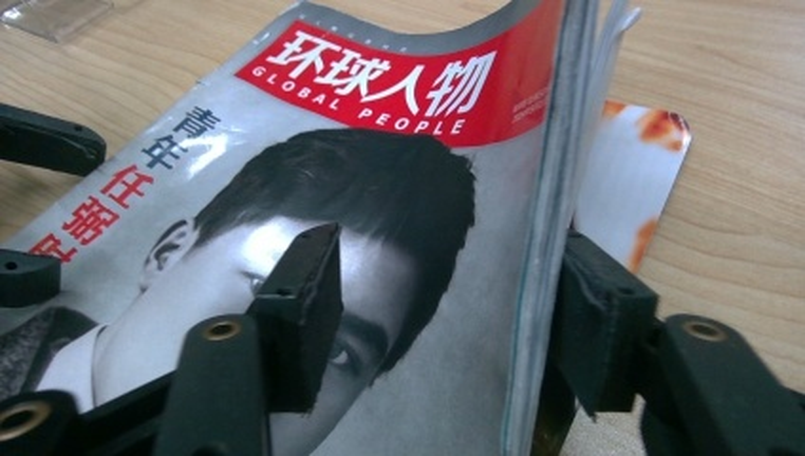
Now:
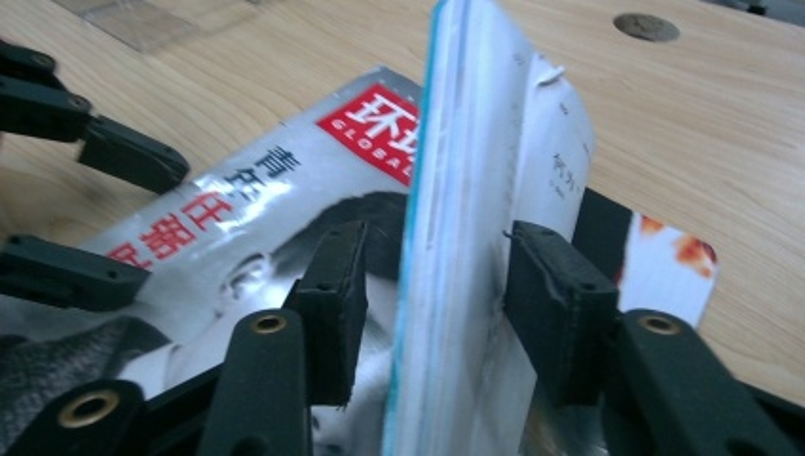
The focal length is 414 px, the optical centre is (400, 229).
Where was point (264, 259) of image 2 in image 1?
[188, 224]
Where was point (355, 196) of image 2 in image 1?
[280, 142]
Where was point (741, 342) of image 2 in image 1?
[717, 218]
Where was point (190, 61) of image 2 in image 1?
[109, 41]
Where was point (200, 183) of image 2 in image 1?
[119, 160]
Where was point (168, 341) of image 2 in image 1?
[94, 324]
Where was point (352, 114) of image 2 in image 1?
[273, 58]
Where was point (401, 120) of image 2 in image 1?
[325, 53]
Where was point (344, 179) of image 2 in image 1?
[268, 127]
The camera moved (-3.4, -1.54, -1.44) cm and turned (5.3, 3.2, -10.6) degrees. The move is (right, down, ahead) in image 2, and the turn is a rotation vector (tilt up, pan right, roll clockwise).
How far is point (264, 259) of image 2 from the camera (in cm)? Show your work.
Same point in image 1: (188, 224)
Lens distortion: small
Without the rotation = (188, 224) rotated by (-5.3, -3.2, 10.6) degrees = (159, 220)
Parallax in x = 159 - 264 = -105 px
Pixels from centre = 159 - 400 = -241 px
Depth = (focal length * move right - pixels from centre * move ahead) / parallax = (414 * (-3.4) - (-241) * (-1.44)) / (-105) = (-1407.6 - 347.04) / (-105) = -1754.64 / (-105) = 16.7 cm
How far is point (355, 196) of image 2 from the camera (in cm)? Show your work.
Same point in image 1: (280, 142)
Lens distortion: small
Without the rotation = (280, 142) rotated by (-5.3, -3.2, 10.6) degrees = (272, 157)
Parallax in x = 272 - 355 = -83 px
Pixels from centre = 272 - 400 = -128 px
Depth = (focal length * move right - pixels from centre * move ahead) / parallax = (414 * (-3.4) - (-128) * (-1.44)) / (-83) = (-1407.6 - 184.32) / (-83) = -1591.92 / (-83) = 19.2 cm
